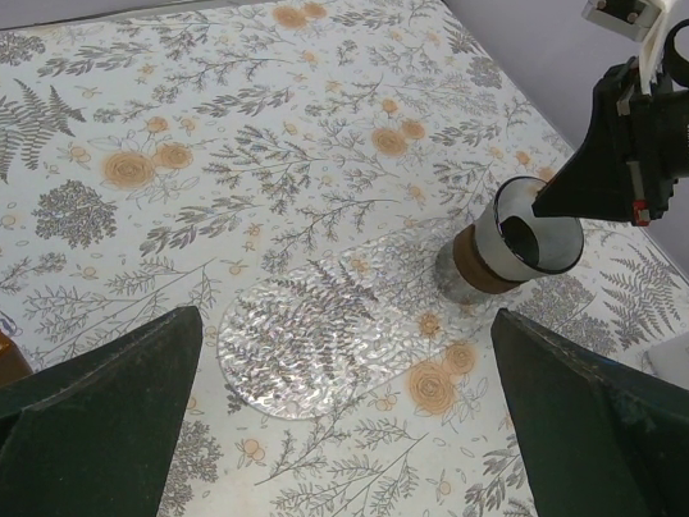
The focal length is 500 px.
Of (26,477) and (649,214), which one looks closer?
(26,477)

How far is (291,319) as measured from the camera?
40.6 centimetres

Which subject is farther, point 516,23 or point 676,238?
point 516,23

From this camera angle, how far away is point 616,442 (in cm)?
8.1

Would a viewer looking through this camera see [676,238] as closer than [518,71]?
Yes

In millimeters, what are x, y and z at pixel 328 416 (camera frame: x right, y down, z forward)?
(-12, 119, 377)

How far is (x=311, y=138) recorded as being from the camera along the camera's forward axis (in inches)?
20.07

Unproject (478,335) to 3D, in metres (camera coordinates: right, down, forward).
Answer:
(0.122, 0.070, 0.454)

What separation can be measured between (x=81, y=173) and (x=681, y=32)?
0.63 metres

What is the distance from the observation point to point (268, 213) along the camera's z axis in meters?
0.45

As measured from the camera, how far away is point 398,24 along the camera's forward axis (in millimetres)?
654

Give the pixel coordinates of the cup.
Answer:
(516,250)

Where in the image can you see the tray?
[300,334]

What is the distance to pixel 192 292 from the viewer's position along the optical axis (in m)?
0.39

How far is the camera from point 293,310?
0.41m

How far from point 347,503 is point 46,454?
0.31 m

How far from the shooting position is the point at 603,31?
60.6cm

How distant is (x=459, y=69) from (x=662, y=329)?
39.3 centimetres

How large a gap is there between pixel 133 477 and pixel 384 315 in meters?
0.34
